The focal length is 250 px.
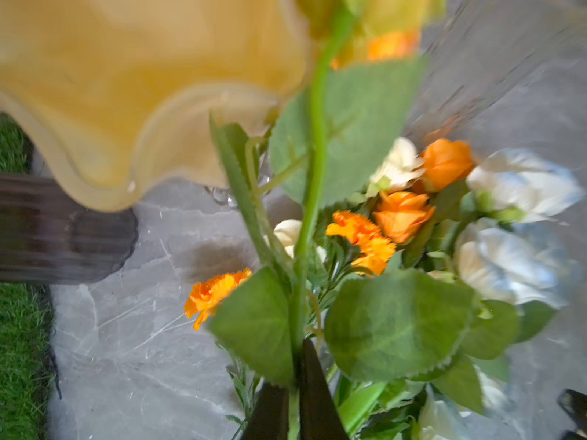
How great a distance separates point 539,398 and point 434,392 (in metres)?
0.14

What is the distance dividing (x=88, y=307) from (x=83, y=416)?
10.7cm

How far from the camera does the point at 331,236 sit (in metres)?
0.24

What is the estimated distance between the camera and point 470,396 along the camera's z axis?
0.18 metres

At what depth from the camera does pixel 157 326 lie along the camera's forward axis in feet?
0.92

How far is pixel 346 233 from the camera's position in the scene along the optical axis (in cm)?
23.3

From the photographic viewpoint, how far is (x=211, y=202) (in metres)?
0.30

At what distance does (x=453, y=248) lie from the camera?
8.91 inches

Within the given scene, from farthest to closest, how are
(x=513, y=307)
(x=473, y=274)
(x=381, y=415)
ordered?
(x=381, y=415), (x=473, y=274), (x=513, y=307)

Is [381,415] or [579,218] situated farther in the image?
[579,218]

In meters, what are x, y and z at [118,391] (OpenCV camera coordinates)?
(-0.194, 0.177, 0.273)

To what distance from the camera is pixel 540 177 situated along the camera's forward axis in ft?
0.65

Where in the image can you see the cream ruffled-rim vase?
(119, 95)

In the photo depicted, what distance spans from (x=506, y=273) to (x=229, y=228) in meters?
0.26

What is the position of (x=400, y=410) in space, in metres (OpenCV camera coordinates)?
(0.114, 0.189, 0.268)

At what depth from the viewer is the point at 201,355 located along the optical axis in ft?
0.92

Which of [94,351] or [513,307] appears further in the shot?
[94,351]

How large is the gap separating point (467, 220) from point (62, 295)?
43.3 cm
